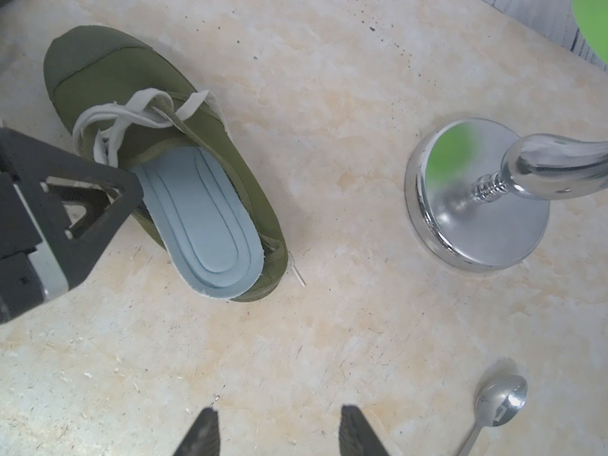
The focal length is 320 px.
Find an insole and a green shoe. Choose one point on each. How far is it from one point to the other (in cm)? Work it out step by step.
Insole: pixel (208, 231), depth ≈ 22.2 cm
Green shoe: pixel (99, 64), depth ≈ 24.3 cm
Difference in the image plane ≈ 14.5 cm
Depth difference = 24.3 - 22.2 = 2.1 cm
Total distance = √(difference in the image plane² + depth difference²) = √(14.5² + 2.1²) = 14.7 cm
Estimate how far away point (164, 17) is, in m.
0.32
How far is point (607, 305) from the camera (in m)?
0.34
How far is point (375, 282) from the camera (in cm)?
30.6
